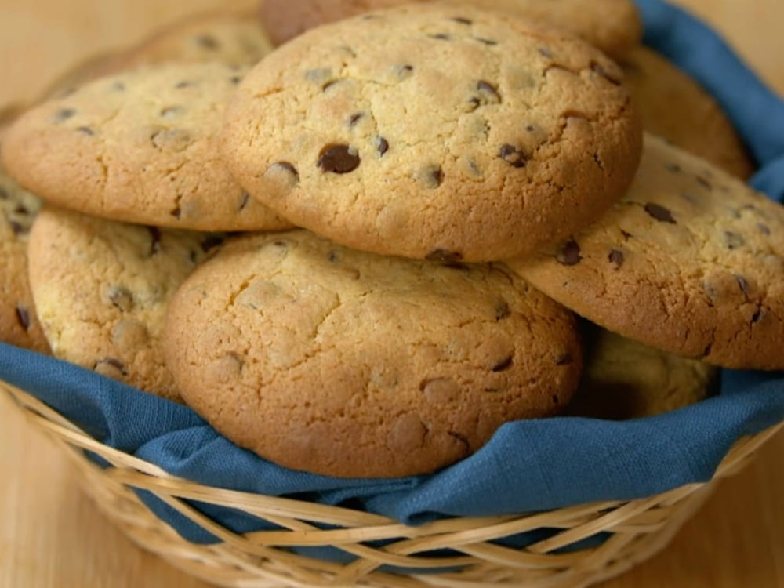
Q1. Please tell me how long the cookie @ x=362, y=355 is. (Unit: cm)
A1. 8.3 cm

